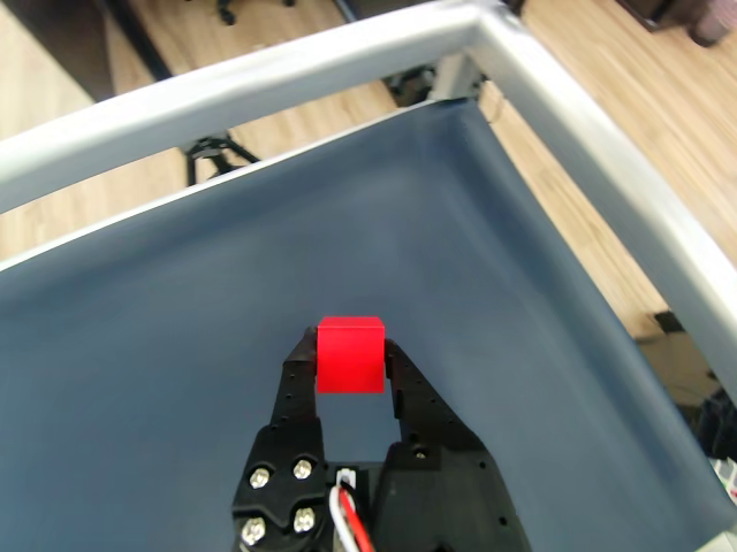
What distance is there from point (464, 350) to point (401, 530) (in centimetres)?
18.9

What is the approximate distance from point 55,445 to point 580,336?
0.42m

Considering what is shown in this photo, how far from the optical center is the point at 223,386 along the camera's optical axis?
0.23 meters

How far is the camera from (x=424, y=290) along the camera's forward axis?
0.25 m

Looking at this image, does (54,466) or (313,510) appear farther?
(54,466)

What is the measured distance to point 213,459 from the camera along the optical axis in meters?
0.20

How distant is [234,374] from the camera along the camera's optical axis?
0.754 feet

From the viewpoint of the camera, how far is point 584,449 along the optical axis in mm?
223

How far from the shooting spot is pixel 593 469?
0.717 ft

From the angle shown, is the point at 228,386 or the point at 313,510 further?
the point at 228,386

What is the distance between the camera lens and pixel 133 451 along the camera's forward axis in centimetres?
20.5

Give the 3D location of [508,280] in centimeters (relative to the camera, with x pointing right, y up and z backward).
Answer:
(13.7, -0.4, -26.2)

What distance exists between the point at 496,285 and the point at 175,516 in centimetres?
30.4

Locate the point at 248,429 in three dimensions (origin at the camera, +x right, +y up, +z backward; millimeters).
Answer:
(-85, -117, -215)

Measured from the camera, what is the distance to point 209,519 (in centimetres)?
19.1

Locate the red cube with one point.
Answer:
(349,355)

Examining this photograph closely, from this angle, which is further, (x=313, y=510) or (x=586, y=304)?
(x=586, y=304)

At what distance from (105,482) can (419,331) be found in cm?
25.6
